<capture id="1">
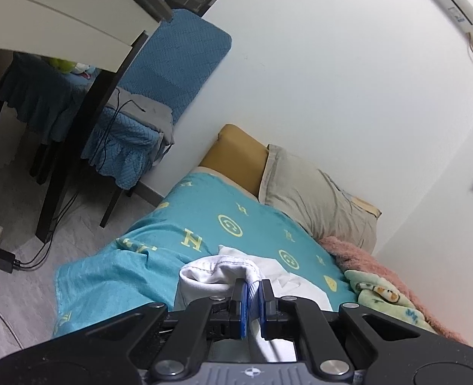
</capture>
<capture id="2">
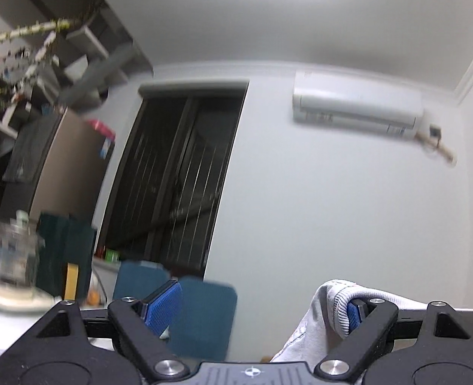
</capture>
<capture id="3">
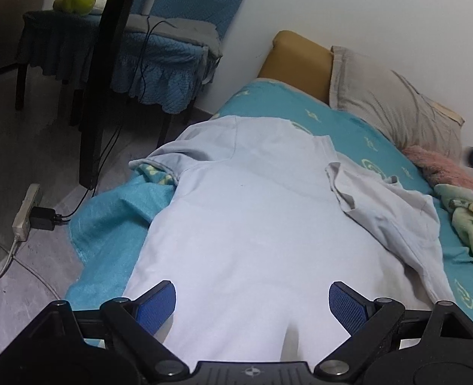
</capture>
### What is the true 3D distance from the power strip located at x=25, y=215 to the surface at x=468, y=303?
99.5 cm

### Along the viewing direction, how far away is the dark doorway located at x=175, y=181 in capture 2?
193.9 cm

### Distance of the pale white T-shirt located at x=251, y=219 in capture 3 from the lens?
26.6 cm

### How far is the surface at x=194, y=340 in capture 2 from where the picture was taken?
138.9 cm

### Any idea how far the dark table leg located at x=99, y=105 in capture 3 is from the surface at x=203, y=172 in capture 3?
48.7 cm

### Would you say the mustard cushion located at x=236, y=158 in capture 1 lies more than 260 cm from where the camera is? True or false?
false

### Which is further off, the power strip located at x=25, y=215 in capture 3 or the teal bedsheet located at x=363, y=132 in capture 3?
the teal bedsheet

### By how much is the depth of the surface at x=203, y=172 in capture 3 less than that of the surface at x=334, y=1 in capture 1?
83.5 cm

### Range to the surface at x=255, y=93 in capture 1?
126.7 cm

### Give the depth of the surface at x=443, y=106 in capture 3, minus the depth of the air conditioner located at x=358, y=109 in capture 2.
-53.1 cm

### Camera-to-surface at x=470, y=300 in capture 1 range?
76.9 cm

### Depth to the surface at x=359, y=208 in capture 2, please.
146.1 cm

